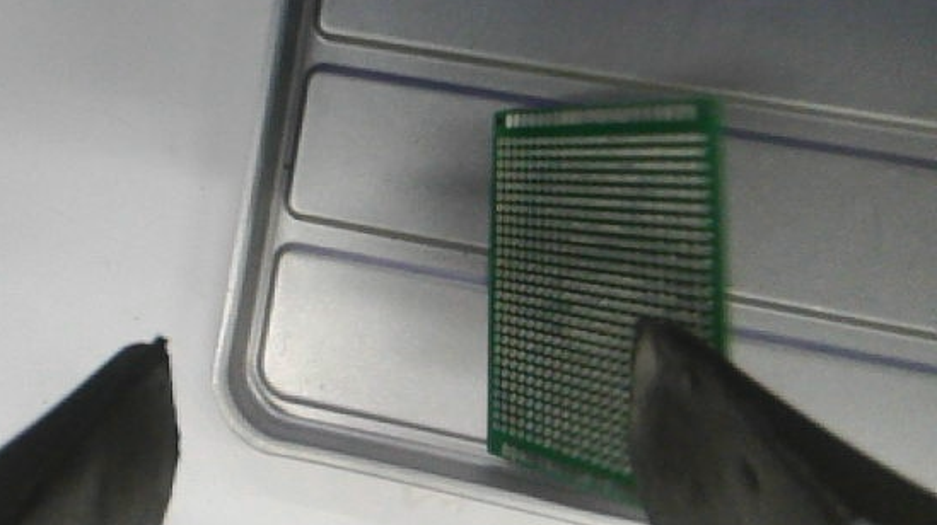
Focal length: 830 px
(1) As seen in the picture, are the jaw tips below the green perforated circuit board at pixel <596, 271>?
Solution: Yes
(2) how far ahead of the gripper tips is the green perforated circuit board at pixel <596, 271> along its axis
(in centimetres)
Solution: 6.4 cm
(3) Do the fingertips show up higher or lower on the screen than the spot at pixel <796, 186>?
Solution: Lower
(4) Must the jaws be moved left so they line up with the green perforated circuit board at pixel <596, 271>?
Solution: No
